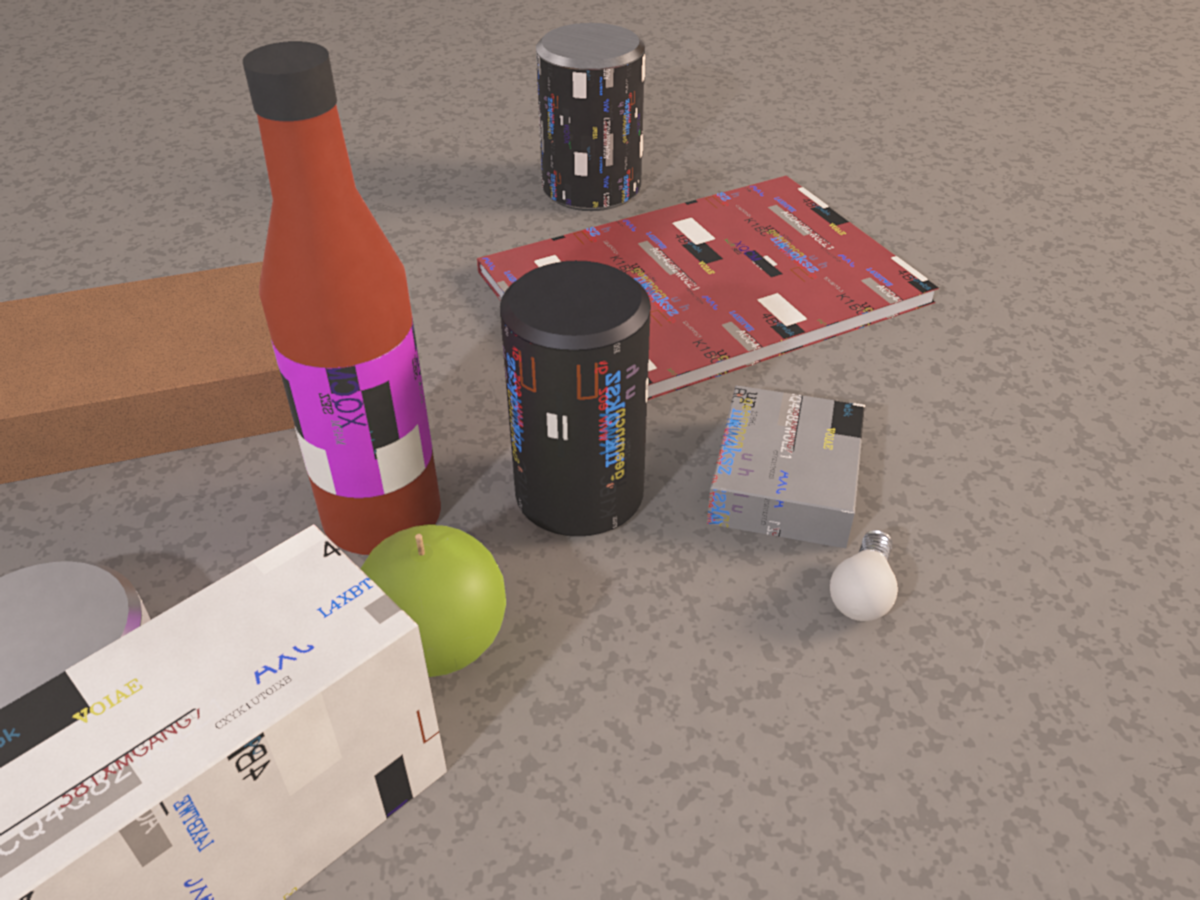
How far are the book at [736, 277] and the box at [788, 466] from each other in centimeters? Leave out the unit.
19.2
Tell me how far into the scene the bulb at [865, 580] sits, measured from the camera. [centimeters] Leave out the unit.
44.8
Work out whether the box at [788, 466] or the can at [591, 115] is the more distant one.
can
